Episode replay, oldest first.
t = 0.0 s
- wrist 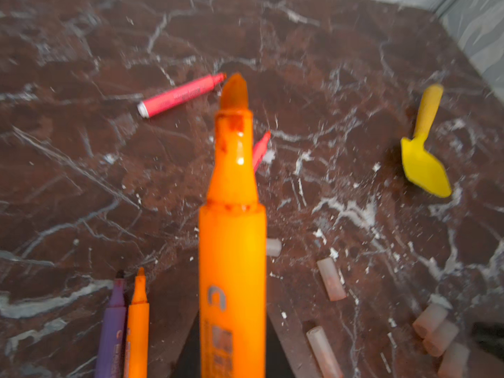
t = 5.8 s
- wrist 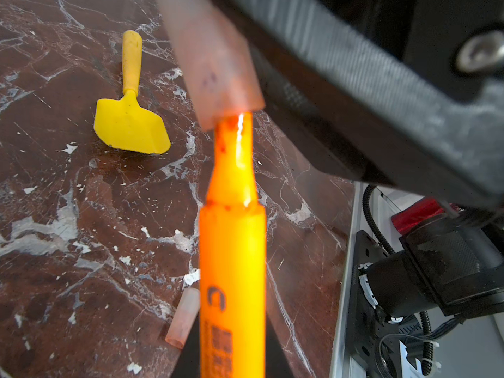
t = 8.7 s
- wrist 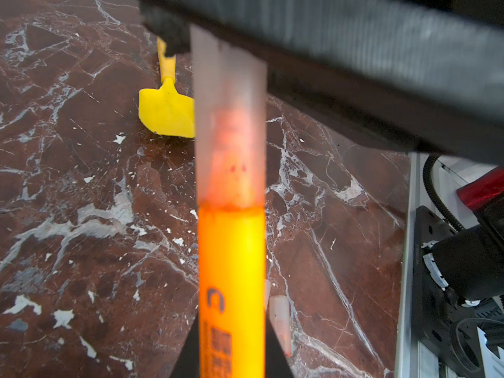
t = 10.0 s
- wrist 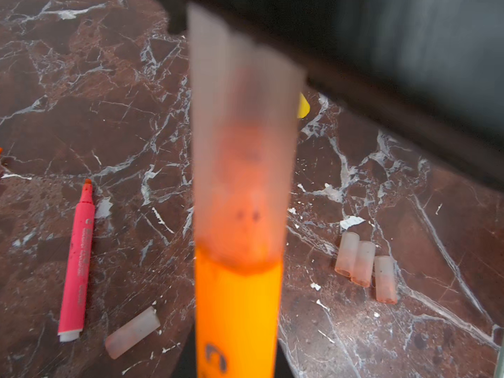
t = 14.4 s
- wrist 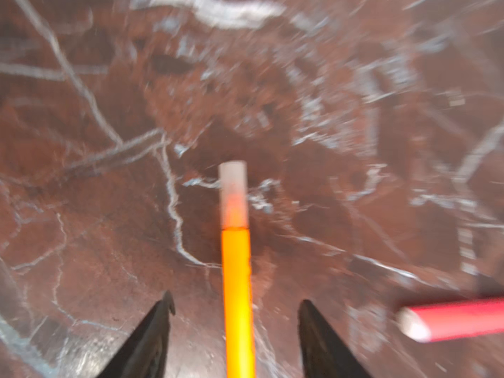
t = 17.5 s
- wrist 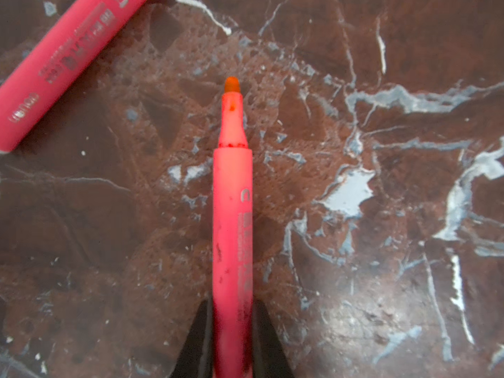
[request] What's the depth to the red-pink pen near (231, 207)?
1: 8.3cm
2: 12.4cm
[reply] 1
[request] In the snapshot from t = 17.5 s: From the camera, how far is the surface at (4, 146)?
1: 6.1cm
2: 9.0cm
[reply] 2
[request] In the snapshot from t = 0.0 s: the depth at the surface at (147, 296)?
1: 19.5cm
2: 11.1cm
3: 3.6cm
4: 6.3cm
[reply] 1
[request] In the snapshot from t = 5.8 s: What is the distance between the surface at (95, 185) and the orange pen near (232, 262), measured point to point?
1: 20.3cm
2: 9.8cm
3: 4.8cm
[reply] 1
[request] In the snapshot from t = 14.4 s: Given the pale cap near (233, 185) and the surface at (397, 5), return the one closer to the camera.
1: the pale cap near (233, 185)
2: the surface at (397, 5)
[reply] 1
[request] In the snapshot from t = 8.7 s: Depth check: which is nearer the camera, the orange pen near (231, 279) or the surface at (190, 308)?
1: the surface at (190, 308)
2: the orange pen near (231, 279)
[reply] 2
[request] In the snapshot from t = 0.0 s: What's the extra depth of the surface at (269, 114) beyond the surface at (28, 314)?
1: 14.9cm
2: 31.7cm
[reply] 1
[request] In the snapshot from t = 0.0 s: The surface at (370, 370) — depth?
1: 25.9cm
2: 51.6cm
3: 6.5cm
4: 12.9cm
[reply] 3
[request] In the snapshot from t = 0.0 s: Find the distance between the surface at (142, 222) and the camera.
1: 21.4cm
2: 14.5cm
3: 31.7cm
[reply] 1
